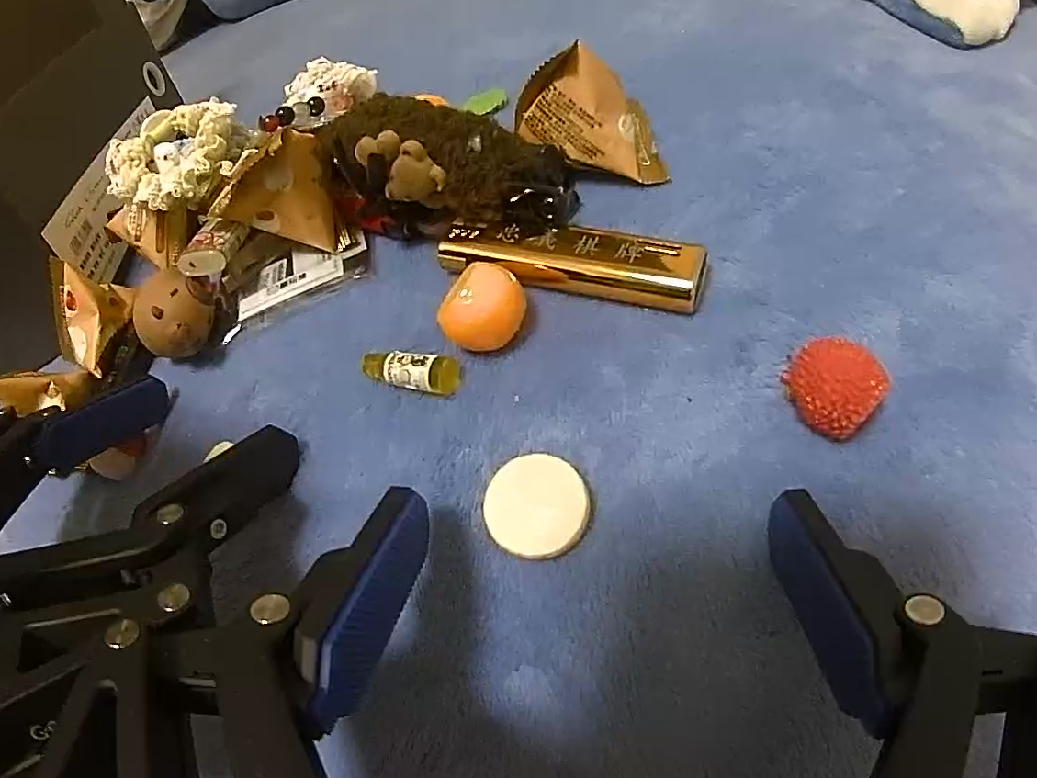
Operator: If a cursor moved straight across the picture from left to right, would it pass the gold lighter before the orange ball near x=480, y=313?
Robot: No
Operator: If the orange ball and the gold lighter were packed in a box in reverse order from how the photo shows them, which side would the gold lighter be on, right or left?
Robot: Left
